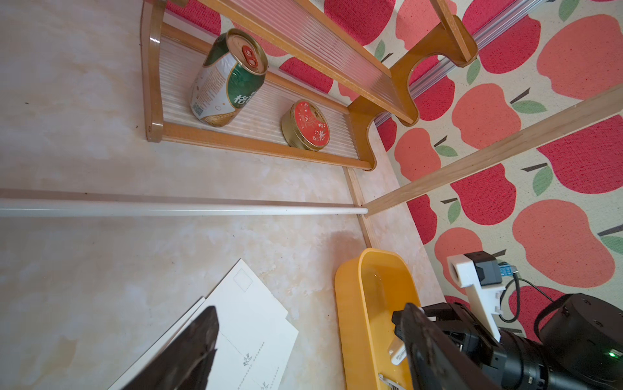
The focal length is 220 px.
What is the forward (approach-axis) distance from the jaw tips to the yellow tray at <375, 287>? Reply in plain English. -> Along the tool axis, the yellow tray at <375, 287> sits beyond the tool tip by 23.5 cm.
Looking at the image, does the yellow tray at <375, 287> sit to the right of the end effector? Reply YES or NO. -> YES
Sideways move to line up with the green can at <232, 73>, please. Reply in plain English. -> To line the gripper up with the green can at <232, 73>, it needs to move 8.3 cm to the left.
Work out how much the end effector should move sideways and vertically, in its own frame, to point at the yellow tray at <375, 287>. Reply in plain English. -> The alignment correction needed for the yellow tray at <375, 287> in the gripper frame is 13.1 cm to the right and 25.9 cm down.
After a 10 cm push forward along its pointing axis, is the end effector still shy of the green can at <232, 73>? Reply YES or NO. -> YES
